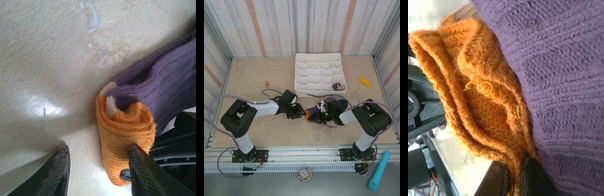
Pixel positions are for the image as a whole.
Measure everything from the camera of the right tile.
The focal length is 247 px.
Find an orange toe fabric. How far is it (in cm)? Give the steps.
Pixel: (469, 79)
Edge pixels: (457, 138), (526, 104)
Size in pixels = sqrt((526 - 457)^2 + (138 - 104)^2) = 77 px
Physical size: about 2.6 cm
Depth = focal length * physical size / size in pixels = 247 * 2.6 / 77 = 8.3 cm
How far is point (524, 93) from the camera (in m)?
0.08
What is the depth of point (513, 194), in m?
0.08
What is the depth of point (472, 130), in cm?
8.1
